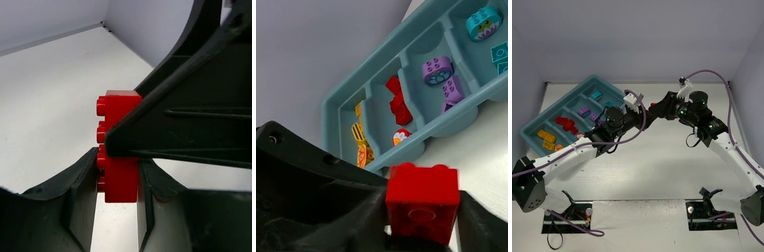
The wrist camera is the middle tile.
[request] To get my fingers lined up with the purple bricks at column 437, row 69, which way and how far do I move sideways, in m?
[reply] 0.030 m right.
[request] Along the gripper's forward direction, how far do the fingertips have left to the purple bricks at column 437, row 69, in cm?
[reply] 40.9 cm.
